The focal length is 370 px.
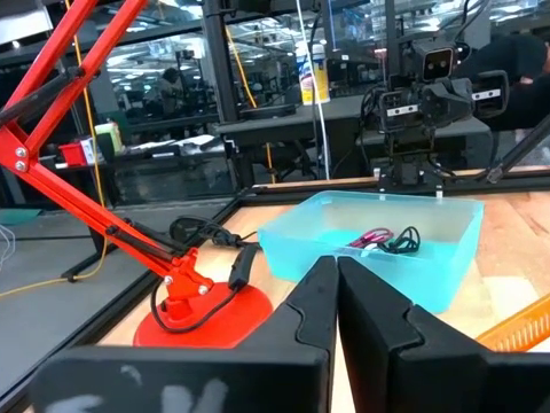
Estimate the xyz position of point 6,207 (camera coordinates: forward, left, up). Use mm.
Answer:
(4139, 2882, -7)

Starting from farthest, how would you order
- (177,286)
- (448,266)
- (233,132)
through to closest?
(233,132)
(177,286)
(448,266)

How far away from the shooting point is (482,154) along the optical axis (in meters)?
0.98

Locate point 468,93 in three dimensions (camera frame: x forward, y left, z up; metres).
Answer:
(0.503, -0.271, 0.158)

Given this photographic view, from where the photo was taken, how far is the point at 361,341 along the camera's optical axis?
79 mm

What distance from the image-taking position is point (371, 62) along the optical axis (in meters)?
0.99

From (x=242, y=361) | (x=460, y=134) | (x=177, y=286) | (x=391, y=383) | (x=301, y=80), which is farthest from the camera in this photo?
(x=301, y=80)

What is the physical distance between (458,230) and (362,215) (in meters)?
0.15

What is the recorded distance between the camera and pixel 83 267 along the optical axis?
2.67m

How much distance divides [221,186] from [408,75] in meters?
3.20

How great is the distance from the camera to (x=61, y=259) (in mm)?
2930

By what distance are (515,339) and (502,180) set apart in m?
0.52

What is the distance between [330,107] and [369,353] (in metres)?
1.22

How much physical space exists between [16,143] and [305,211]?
1.202ft

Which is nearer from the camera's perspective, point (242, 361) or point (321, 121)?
point (242, 361)

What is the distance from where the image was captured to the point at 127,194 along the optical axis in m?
3.92

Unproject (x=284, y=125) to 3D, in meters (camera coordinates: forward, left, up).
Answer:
(1.104, -0.031, 0.239)

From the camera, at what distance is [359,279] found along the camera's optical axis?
0.283ft

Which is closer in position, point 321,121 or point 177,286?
point 177,286

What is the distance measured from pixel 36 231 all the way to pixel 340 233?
393.7 cm

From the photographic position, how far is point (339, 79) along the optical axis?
1361mm

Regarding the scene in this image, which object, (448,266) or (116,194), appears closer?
(448,266)

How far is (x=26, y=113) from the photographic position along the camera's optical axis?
359 millimetres
